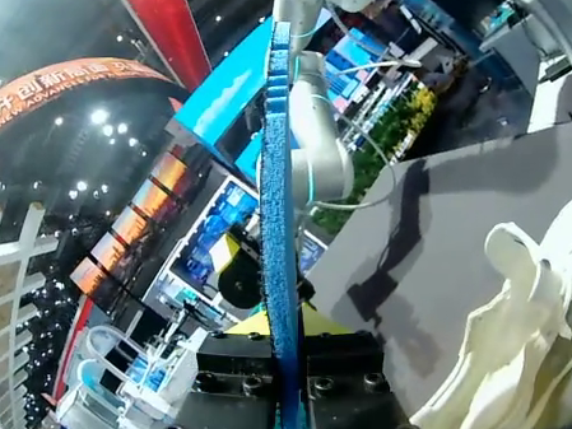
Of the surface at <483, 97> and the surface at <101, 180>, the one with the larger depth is the surface at <101, 180>.
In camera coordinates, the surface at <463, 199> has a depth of 1.4 feet.
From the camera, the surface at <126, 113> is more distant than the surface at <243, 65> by 7.6 feet.
